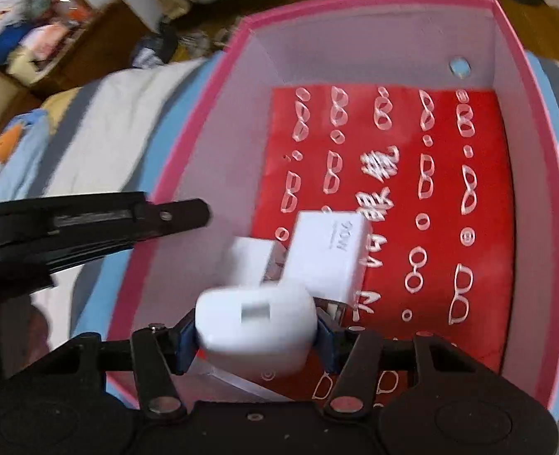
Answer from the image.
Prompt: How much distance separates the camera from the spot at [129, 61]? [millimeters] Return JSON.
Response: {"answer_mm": 898}

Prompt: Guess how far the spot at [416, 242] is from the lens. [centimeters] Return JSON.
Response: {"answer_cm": 18.6}

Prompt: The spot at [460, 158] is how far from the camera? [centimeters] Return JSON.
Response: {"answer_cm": 19.0}

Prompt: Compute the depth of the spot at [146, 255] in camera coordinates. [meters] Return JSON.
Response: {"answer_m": 0.169}

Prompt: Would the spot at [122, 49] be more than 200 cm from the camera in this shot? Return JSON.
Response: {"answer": false}

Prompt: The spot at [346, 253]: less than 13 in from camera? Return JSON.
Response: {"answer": true}

